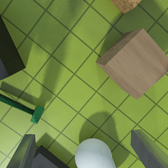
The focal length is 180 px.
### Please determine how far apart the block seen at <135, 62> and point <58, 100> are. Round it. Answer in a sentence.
The vector from the block seen at <135, 62> to point <58, 100> has a length of 0.07 m.

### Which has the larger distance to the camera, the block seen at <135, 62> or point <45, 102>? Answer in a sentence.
Of the block seen at <135, 62> and point <45, 102>, the more remote from the camera is point <45, 102>.

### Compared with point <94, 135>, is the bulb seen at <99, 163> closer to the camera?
yes

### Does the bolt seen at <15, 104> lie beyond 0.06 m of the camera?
yes

